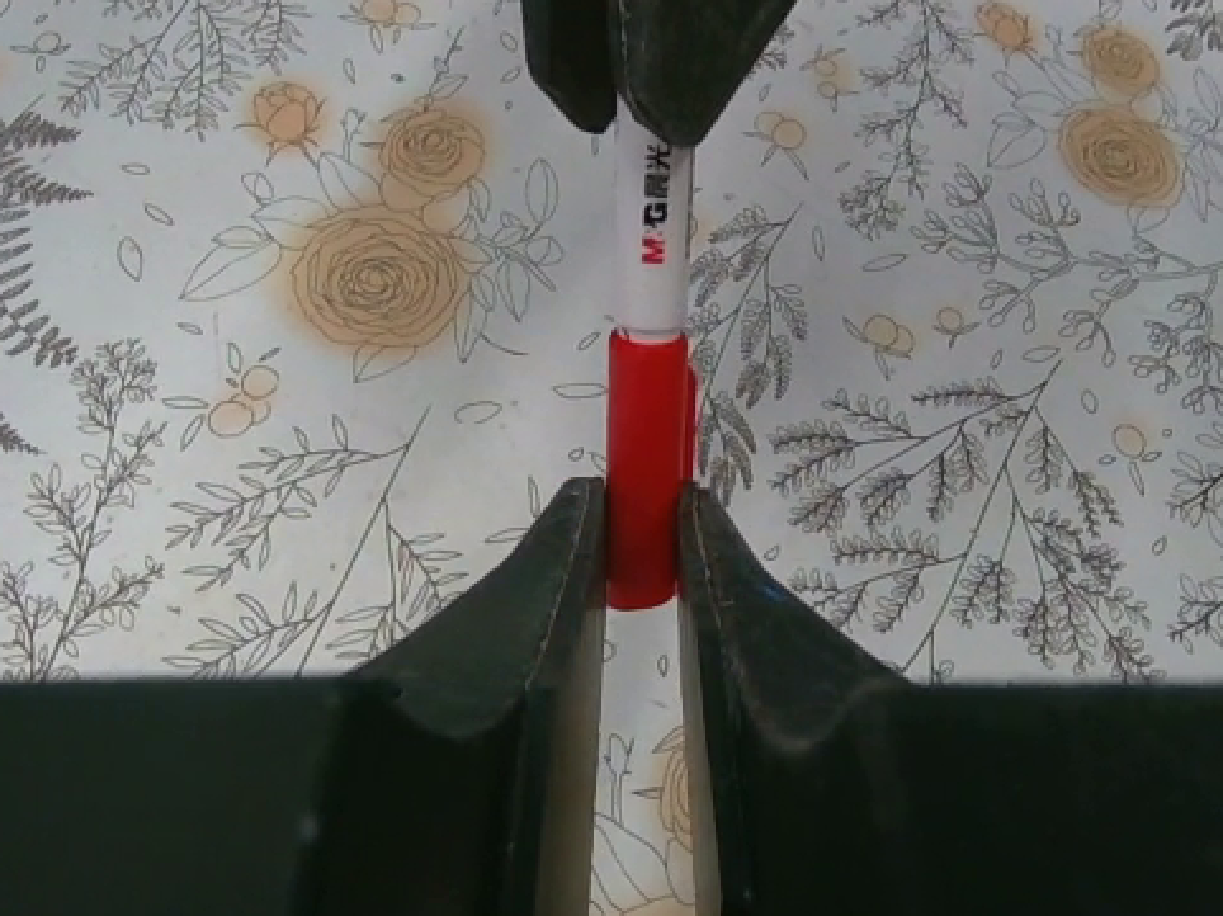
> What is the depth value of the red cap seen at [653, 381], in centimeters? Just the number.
13.4
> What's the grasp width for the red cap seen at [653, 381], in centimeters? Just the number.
1.2
